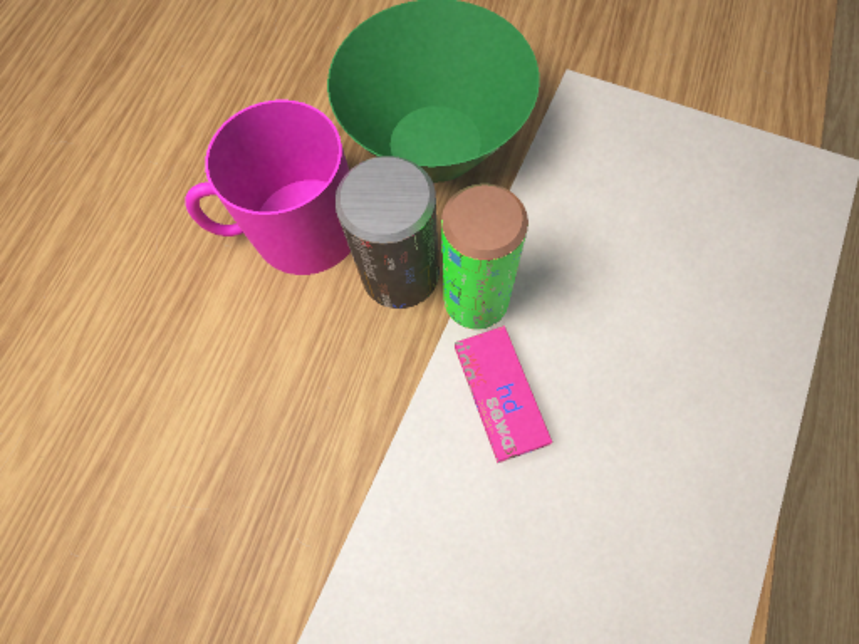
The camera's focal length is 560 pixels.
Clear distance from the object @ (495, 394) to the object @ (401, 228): 4.7 centimeters
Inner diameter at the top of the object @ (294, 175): 9.4 centimeters
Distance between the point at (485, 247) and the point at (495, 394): 13.5 centimeters
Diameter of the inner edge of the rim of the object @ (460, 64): 16.5 centimeters
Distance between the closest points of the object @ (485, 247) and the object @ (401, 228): 0.9 centimeters
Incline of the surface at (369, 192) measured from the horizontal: 0°
